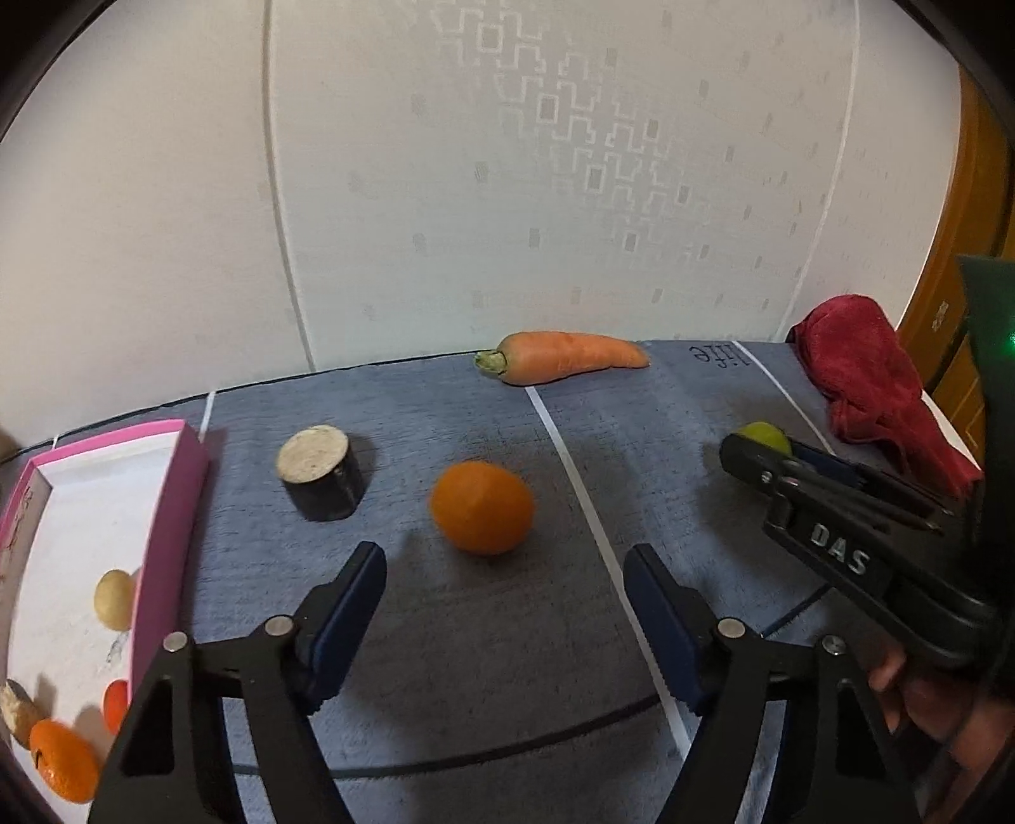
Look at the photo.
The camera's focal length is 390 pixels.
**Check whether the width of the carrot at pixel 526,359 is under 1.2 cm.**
no

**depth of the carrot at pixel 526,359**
20.1 cm from the camera.

